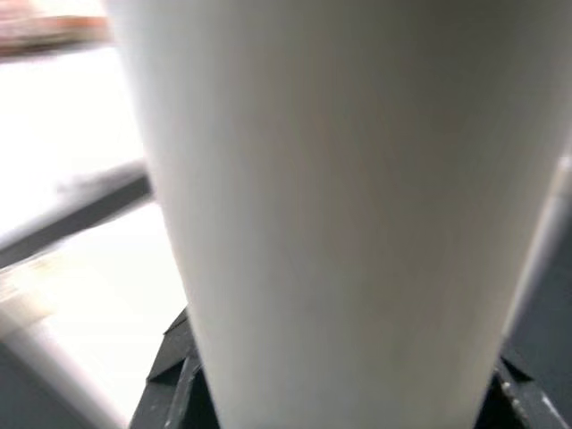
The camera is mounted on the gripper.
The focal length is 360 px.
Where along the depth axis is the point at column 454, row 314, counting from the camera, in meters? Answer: 0.06 meters
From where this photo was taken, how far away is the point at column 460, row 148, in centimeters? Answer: 5 centimeters
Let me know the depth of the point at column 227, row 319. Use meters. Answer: 0.06 meters
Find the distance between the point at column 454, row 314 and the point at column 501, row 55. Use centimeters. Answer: 4 centimeters
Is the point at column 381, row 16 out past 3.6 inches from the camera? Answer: no
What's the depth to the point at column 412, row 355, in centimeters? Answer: 6 centimeters
